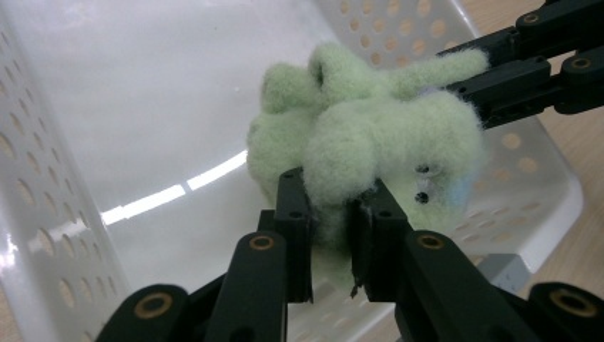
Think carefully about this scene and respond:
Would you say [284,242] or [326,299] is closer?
[284,242]

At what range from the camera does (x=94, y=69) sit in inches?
6.68

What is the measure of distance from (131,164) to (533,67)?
0.178 meters

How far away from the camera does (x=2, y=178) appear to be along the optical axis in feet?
0.263

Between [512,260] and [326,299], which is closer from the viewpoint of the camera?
[512,260]

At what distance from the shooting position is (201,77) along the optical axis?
19.1 cm

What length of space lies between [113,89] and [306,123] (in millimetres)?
127

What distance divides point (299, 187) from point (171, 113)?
0.121 m

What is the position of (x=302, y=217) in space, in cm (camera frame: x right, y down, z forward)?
(0.0, 1.1, 7.5)

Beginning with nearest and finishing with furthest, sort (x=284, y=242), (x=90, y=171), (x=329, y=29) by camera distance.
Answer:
(x=284, y=242) → (x=90, y=171) → (x=329, y=29)

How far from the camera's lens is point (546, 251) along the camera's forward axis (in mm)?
129

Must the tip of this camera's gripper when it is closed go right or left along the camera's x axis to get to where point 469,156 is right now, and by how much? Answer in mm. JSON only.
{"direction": "right", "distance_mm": 38}

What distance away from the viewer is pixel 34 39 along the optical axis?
0.536 feet

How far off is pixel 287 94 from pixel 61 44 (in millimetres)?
145

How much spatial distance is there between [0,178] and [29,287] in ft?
0.097

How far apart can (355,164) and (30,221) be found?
9.0 centimetres

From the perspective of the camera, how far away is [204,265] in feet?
0.523

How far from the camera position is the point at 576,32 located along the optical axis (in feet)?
0.428

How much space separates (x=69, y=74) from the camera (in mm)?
164

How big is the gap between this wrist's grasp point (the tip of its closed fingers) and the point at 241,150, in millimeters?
88

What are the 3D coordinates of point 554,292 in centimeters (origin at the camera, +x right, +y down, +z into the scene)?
(4.6, 2.2, 5.6)

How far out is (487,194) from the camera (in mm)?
185

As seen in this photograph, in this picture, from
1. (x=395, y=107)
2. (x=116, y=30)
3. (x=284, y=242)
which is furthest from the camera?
(x=116, y=30)

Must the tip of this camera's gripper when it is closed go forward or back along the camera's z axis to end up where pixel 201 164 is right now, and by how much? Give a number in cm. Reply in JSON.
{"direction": "forward", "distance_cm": 6.1}

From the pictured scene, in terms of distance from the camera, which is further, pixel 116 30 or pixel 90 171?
pixel 116 30

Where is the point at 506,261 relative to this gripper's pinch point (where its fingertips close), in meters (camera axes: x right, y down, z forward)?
(0.072, 0.029, 0.009)

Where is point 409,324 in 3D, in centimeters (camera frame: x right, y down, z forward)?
(2.3, 3.3, 6.7)
